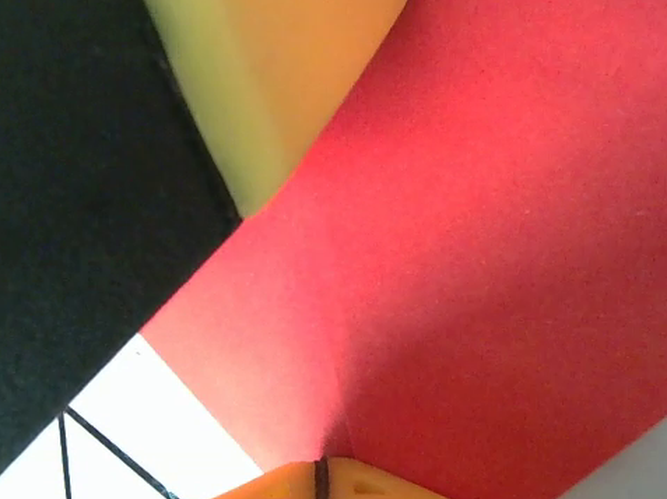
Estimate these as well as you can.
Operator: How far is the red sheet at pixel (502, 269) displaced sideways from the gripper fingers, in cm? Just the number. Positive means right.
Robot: +2.1
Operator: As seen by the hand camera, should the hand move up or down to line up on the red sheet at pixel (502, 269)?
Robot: up
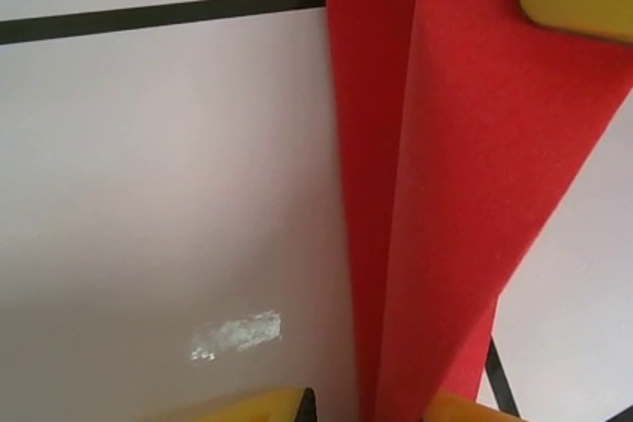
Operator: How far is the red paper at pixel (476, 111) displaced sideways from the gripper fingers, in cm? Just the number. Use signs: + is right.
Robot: +1.5
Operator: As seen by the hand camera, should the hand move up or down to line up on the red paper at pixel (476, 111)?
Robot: up
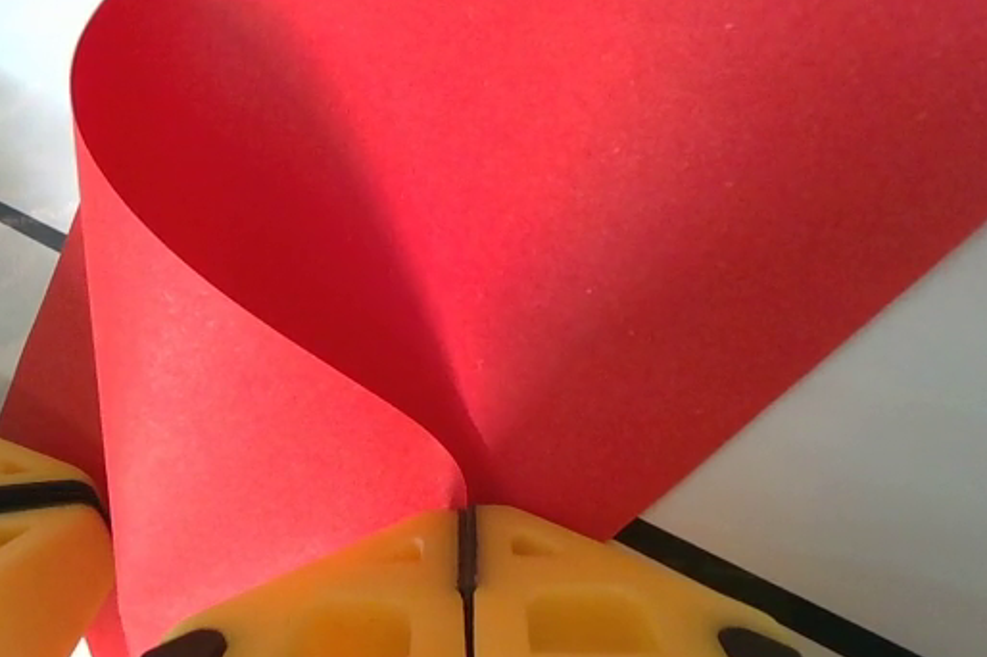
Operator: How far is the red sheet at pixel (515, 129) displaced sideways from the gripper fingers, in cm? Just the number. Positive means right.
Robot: +0.5
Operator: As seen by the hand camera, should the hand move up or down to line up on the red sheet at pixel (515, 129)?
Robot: up
